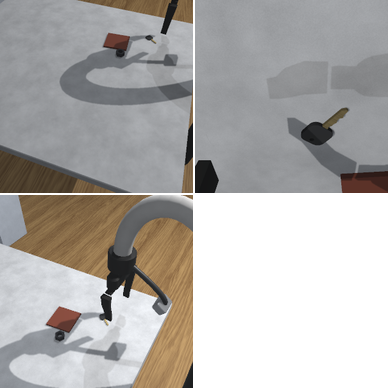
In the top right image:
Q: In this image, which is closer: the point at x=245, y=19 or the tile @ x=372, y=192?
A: The point at x=245, y=19 sits closer.
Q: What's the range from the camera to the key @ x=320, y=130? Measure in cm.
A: 19.6 cm or so.
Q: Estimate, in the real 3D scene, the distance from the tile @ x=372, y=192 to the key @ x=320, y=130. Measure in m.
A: Looks like 0.115 m.
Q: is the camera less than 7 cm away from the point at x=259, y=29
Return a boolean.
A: false
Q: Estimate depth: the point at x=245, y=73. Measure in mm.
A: That's 166 mm.
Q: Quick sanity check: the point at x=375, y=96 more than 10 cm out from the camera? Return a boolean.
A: true
